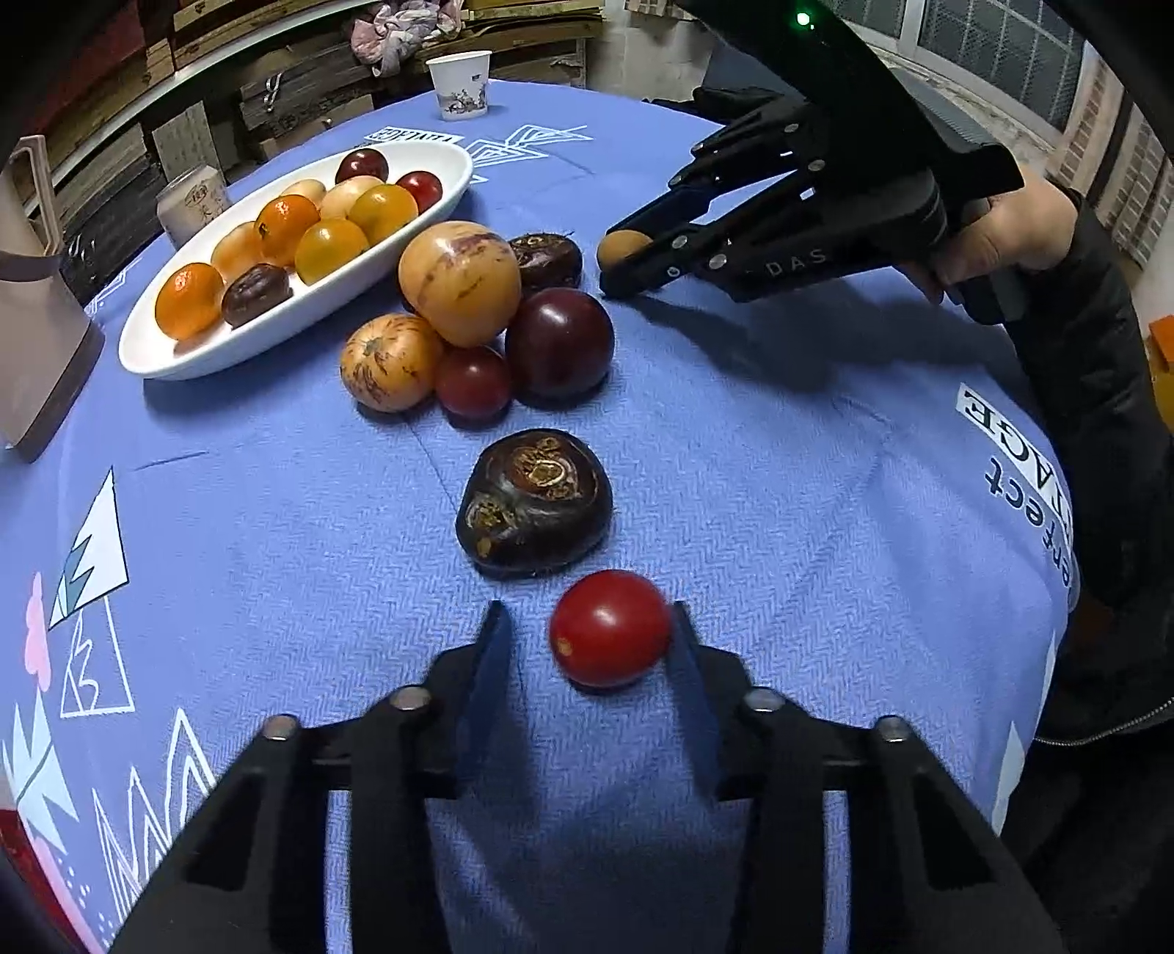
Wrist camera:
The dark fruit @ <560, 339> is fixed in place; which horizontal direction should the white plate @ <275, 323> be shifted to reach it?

right

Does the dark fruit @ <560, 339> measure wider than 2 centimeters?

yes

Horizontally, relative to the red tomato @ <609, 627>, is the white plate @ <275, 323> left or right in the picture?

left

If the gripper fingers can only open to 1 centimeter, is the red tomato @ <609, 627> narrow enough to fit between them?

no

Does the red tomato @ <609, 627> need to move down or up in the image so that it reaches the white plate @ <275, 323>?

up

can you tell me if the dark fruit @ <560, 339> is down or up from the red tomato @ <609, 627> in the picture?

up

